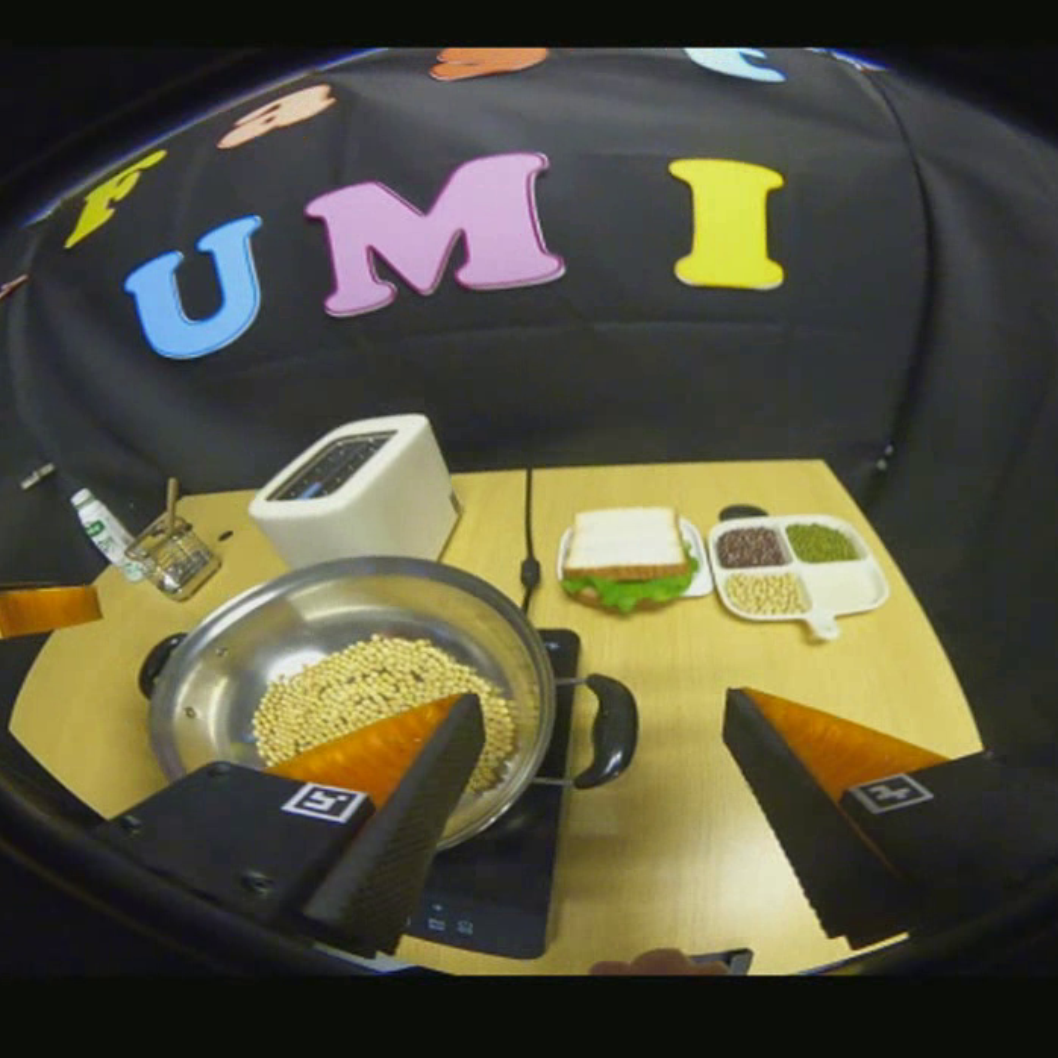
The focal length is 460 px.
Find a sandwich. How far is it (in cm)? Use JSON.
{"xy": [631, 567], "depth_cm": 35.0}
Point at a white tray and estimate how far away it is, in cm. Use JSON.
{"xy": [846, 585], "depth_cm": 34.7}
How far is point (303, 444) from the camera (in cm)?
67.5
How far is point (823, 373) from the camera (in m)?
0.584
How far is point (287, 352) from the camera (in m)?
0.541
